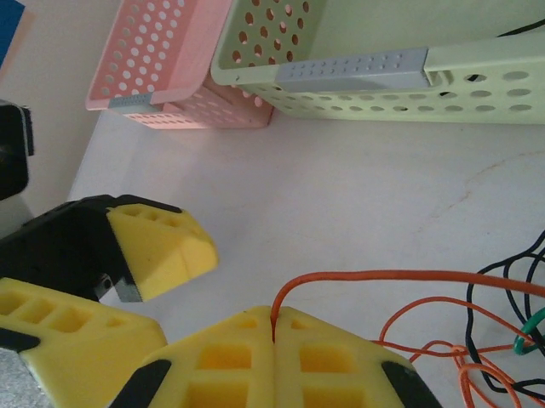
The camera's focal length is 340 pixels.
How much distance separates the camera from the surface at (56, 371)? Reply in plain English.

0.098 m, roughly.

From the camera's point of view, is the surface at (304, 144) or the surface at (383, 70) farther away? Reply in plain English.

I think the surface at (304, 144).

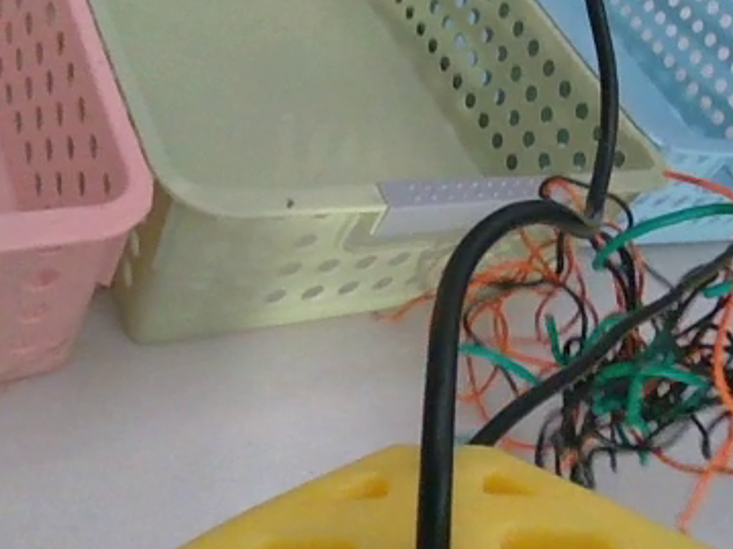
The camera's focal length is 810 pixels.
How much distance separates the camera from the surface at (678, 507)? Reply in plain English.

0.314 m, roughly.

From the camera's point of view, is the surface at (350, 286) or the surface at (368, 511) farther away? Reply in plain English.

I think the surface at (350, 286).

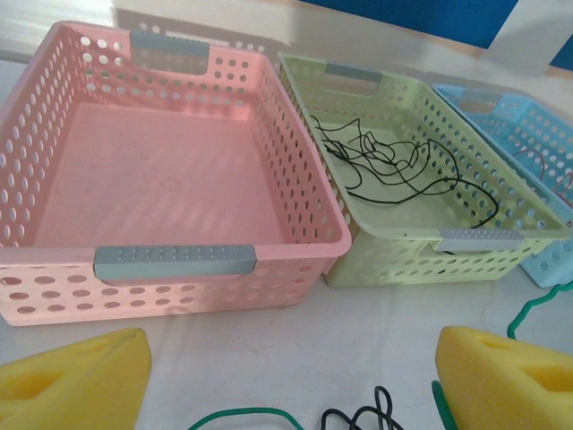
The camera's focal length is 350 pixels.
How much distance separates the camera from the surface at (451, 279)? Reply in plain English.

0.325 m, roughly.

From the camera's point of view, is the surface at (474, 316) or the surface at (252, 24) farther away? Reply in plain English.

I think the surface at (252, 24).

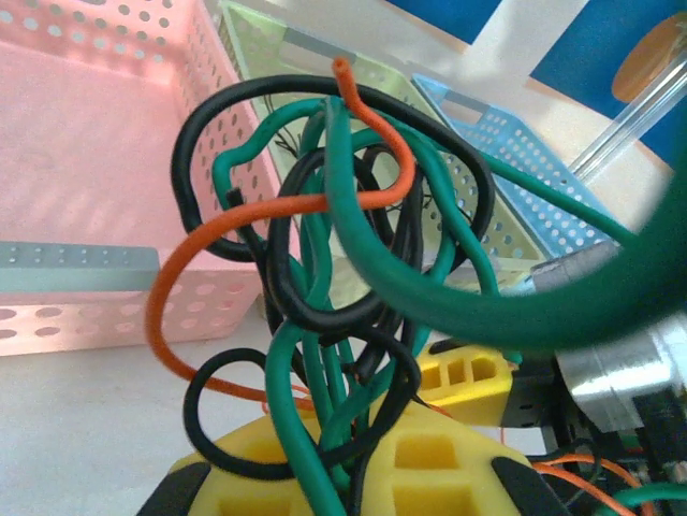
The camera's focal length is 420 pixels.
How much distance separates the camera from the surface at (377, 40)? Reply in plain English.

0.510 m, roughly.

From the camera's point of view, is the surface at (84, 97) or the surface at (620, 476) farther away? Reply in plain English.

I think the surface at (84, 97).

